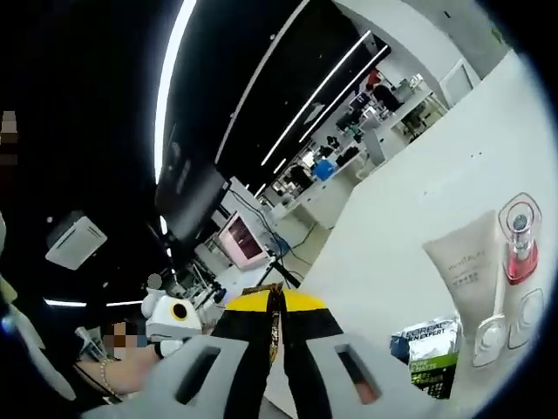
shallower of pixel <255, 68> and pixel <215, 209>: pixel <215, 209>
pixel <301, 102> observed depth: 4.3 m
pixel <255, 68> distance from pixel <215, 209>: 2.7 m
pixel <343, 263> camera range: 0.5 m
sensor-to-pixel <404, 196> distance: 0.5 m
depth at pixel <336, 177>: 2.7 m
